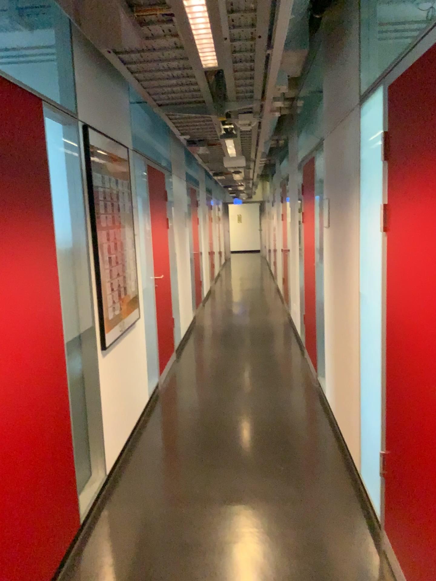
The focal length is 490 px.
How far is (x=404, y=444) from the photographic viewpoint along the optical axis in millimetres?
1884

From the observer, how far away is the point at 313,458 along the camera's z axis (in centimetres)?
320

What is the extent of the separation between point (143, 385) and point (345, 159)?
2425 mm

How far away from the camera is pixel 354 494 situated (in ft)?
9.06

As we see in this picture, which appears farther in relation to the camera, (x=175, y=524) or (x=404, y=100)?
(x=175, y=524)

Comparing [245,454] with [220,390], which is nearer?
[245,454]

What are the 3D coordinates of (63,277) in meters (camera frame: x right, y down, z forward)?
(-0.76, -0.04, 2.39)

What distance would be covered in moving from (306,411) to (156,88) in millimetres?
2700

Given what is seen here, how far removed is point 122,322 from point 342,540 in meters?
1.89

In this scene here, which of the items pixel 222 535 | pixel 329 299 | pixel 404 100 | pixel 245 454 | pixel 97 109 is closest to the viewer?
pixel 404 100

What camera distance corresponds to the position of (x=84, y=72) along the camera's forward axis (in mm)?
2732

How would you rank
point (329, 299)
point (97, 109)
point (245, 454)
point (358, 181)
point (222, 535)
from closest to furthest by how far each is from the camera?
1. point (222, 535)
2. point (358, 181)
3. point (97, 109)
4. point (245, 454)
5. point (329, 299)

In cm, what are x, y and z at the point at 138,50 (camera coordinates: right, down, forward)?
(-33, -100, 206)

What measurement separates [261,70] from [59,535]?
2427 mm

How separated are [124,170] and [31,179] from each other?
5.29 ft

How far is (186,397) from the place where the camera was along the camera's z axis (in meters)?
4.36

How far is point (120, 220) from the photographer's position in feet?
11.0

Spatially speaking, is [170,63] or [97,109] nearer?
[170,63]

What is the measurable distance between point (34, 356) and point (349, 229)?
6.37ft

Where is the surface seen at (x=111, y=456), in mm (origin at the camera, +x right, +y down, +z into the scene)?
(-693, 1128, 3178)

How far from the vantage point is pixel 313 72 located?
10.3 ft

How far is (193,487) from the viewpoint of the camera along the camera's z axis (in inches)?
114

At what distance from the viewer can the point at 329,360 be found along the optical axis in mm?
3648
